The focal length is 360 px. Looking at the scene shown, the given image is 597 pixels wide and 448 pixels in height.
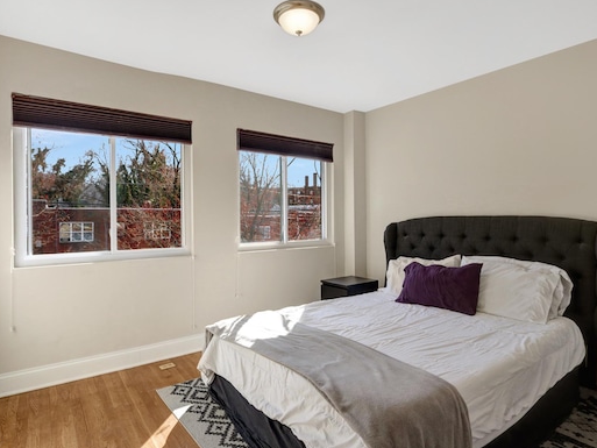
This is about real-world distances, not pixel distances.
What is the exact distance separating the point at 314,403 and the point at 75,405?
184 centimetres

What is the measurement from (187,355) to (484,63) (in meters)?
3.54

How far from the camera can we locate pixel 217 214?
3.44m

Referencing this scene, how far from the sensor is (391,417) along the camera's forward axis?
51.4 inches

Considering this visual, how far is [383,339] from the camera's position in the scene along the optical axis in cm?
208

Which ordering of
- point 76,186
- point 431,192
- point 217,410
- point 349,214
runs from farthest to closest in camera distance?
point 349,214
point 431,192
point 76,186
point 217,410

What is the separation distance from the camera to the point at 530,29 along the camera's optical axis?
8.05 ft

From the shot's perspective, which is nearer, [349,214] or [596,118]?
[596,118]

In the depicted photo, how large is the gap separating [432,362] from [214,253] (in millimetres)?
2242

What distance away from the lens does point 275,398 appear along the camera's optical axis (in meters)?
1.71

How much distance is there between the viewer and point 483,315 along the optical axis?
8.43ft

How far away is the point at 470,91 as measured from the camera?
331 cm

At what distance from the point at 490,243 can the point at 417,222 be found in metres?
0.73

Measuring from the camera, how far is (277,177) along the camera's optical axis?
400cm

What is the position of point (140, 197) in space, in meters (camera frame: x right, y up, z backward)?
(-1.38, 0.23, -3.12)

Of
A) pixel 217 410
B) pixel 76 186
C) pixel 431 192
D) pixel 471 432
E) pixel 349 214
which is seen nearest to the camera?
pixel 471 432

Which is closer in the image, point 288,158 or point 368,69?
point 368,69

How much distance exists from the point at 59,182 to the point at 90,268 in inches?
27.6

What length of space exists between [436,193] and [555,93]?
4.00ft

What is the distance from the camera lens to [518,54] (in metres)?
2.82

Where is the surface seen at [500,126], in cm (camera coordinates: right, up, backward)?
(172, 83, -312)

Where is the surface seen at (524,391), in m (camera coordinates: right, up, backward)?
(1.12, -0.83, -1.84)

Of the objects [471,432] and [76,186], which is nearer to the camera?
[471,432]
